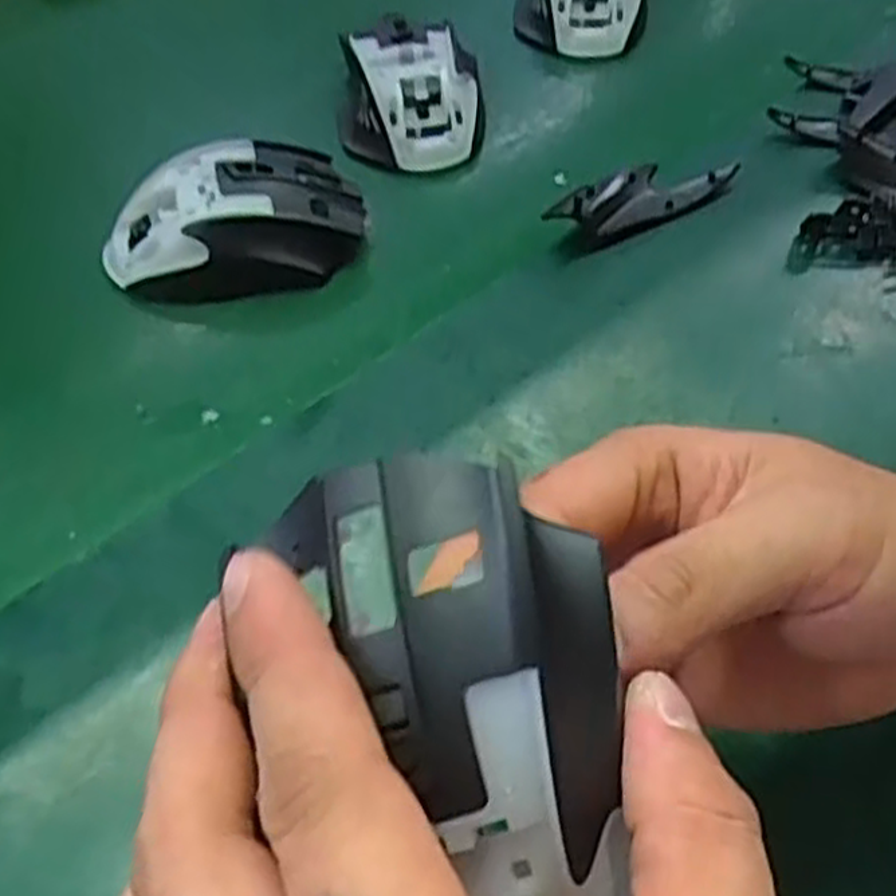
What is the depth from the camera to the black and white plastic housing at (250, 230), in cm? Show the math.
Edge pixels: (101, 253), (367, 213)
Actual size across the view: about 12.0 cm
Size in pixels = sqrt((367 - 101)^2 + (253 - 213)^2) = 269 px
Focal length: about 990 px
Depth = focal length * actual size / size in pixels = 990 * 12.0 / 269 = 44.2 cm
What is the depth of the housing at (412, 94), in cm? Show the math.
Edge pixels: (399, 14), (400, 173)
Actual size across the view: about 7.9 cm
Size in pixels = sqrt((400 - 399)^2 + (173 - 14)^2) = 159 px
Depth = focal length * actual size / size in pixels = 990 * 7.9 / 159 = 49.2 cm
